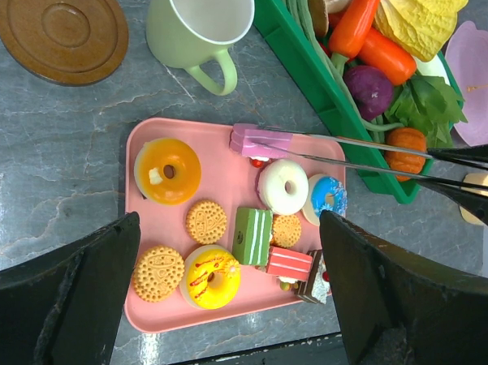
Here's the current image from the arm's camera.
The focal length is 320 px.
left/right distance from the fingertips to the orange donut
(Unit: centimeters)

6.4 left

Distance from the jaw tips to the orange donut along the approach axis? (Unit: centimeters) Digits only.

13.7

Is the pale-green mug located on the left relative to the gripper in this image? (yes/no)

Yes.

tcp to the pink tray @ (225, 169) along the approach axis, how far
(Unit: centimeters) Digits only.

16.9

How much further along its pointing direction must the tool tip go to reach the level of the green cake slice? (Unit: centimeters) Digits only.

10.5

